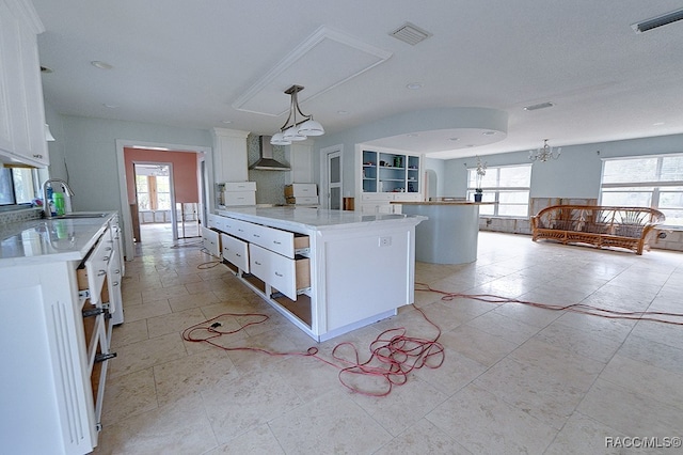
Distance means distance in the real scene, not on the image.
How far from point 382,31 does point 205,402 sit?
105 inches

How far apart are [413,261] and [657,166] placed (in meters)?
7.03

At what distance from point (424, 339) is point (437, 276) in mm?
1814

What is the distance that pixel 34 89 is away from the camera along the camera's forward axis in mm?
2016

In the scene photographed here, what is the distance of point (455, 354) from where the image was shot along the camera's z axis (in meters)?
1.97

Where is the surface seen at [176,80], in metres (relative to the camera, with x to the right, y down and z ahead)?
(-1.74, -1.55, 3.06)

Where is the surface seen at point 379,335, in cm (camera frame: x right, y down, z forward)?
(29, 83, 222)

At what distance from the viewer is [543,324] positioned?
2422 mm

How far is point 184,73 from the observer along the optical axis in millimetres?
2879

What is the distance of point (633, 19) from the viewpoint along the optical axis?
202cm

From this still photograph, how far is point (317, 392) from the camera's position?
5.23 feet

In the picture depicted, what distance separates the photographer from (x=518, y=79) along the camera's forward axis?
307cm

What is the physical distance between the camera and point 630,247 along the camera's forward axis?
5.36 m

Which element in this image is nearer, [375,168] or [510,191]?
[375,168]

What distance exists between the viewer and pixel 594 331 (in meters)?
2.29

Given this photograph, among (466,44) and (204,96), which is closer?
(466,44)

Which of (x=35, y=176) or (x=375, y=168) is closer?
(x=35, y=176)

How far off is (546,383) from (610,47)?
2695 mm

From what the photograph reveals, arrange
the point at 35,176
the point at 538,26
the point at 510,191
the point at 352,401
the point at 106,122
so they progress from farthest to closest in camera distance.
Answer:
the point at 510,191 > the point at 106,122 > the point at 35,176 > the point at 538,26 > the point at 352,401

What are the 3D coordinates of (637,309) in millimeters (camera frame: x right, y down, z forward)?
(2799, 772, 2744)

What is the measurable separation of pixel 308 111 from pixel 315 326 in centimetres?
325

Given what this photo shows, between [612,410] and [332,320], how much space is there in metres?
1.57

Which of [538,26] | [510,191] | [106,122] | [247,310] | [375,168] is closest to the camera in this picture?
[538,26]
